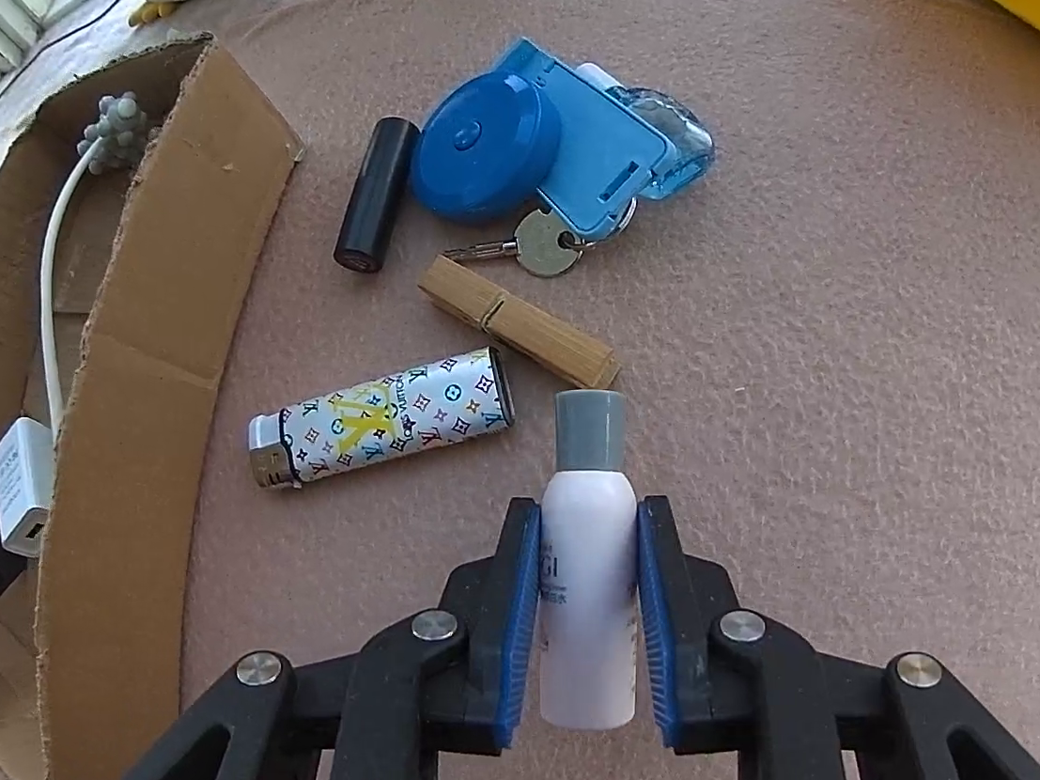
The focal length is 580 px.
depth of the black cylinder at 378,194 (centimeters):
16.8
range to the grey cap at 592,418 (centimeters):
11.8
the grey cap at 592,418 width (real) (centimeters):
1.4
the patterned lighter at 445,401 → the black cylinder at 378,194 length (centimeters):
7.2
